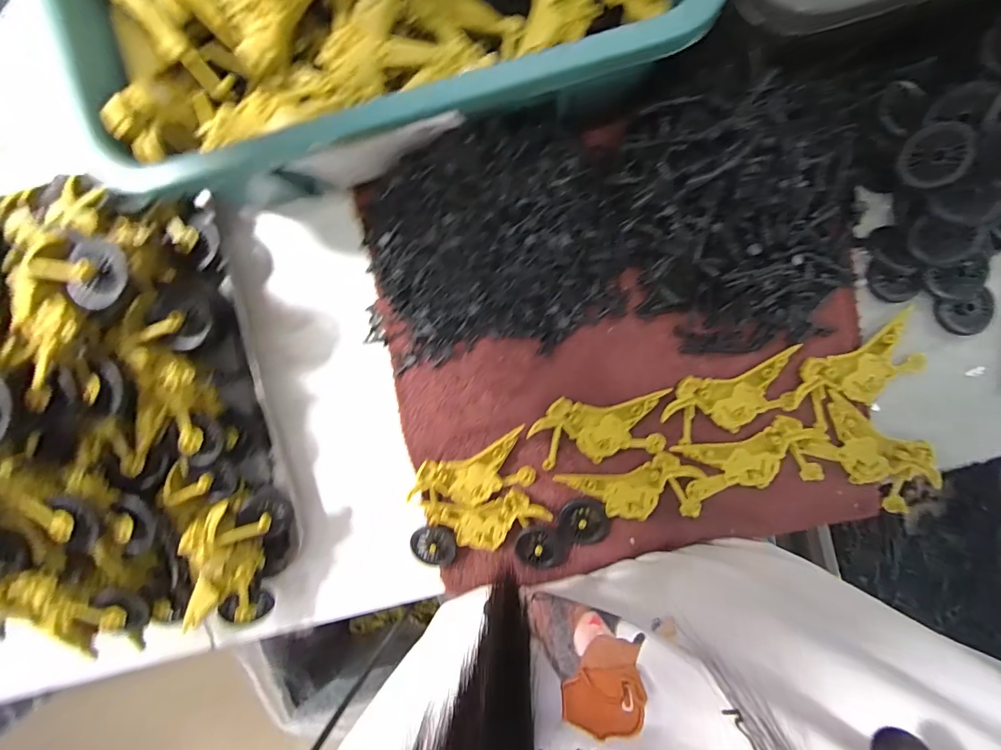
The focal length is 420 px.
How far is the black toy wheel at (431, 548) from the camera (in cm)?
34.4
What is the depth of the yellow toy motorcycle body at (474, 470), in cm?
33.5
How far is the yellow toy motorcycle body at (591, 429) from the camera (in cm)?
32.3
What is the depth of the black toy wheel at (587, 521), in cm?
33.4
